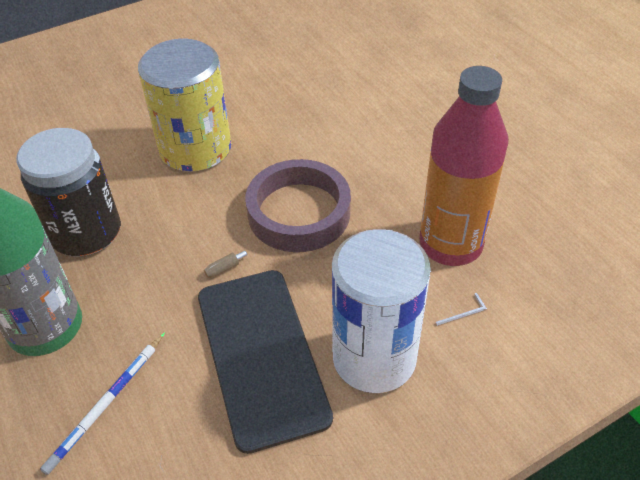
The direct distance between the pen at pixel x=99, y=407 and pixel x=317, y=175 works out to 11.4 in.
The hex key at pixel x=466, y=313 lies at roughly 23.4 in from the camera.
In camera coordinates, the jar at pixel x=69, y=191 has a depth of 23.0 in.
